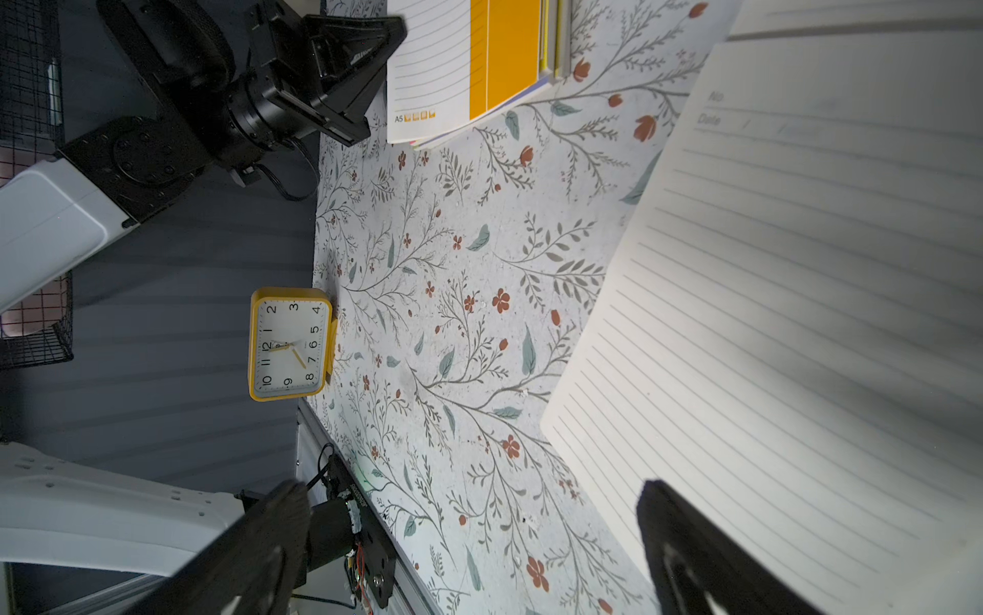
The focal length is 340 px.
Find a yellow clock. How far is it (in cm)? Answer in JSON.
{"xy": [292, 323], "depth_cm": 47.9}
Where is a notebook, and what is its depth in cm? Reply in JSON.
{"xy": [483, 54], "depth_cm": 22.7}
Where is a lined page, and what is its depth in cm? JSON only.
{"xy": [773, 372], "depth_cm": 13.7}
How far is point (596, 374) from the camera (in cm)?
19.3
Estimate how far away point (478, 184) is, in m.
0.270
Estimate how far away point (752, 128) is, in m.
0.141
